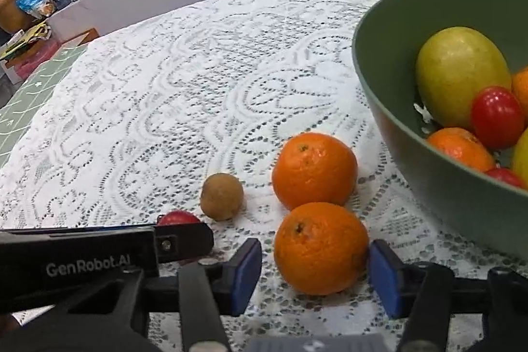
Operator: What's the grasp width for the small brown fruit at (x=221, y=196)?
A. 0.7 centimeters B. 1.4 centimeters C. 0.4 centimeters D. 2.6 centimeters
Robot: D
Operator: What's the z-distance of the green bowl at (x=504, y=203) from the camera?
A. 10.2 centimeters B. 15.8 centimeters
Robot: A
